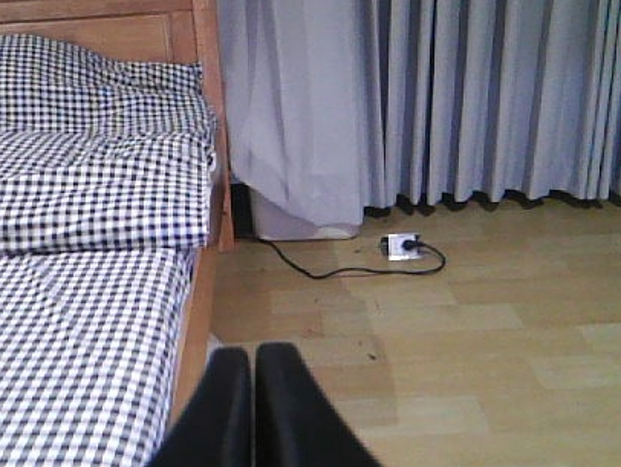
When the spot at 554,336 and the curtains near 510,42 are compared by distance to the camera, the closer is the spot at 554,336.
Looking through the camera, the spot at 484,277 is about 2.2m away.
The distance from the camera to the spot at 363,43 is 2.3m.
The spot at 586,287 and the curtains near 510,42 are 0.8m apart.
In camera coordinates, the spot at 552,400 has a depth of 1.7m.
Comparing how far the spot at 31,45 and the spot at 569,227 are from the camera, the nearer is the spot at 31,45.
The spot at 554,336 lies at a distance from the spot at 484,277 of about 0.3m.
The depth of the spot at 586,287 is 2.1m.
